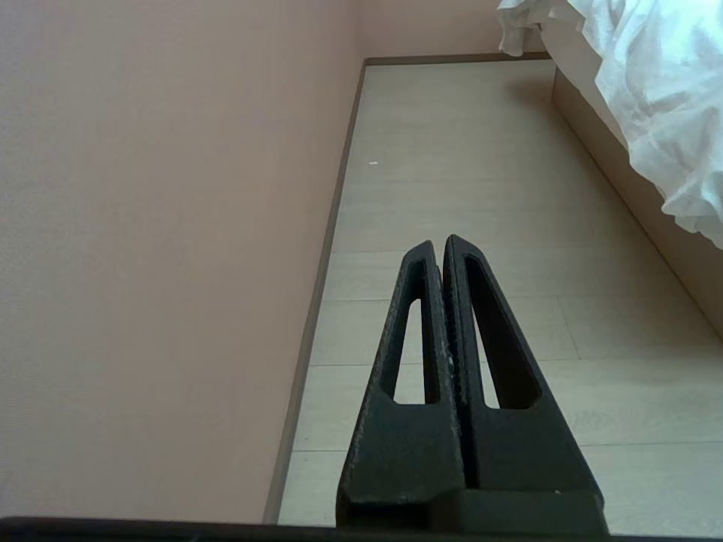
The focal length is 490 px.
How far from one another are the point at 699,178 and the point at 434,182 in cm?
107.7

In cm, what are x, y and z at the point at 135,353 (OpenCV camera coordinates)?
(-18.9, 7.0, 42.2)

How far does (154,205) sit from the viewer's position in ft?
1.52

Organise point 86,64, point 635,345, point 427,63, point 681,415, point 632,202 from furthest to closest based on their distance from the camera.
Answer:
point 427,63
point 632,202
point 635,345
point 681,415
point 86,64

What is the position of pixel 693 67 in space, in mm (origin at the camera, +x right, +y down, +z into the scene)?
(471, -290, 660)

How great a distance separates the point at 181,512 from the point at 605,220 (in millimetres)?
1315

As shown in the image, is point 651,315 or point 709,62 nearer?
point 709,62

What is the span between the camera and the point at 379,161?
180.3cm

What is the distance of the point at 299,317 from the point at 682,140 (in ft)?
2.39

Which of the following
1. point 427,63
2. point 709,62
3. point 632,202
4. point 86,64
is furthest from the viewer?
point 427,63

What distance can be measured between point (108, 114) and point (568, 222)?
1.27 metres

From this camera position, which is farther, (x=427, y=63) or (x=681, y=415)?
(x=427, y=63)

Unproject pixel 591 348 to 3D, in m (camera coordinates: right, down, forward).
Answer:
(0.489, 0.166, 1.002)

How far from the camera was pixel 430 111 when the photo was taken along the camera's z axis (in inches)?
85.63

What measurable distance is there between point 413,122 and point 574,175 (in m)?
0.76

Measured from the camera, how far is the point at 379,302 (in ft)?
3.89

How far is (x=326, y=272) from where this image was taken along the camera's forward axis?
1.29 meters

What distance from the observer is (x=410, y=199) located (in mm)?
1564

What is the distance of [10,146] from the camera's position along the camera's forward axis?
0.30 m

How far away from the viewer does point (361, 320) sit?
113.9cm

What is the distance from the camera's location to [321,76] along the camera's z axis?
1.37 metres

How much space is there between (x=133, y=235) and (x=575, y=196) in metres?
1.40

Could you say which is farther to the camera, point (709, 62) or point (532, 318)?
point (532, 318)
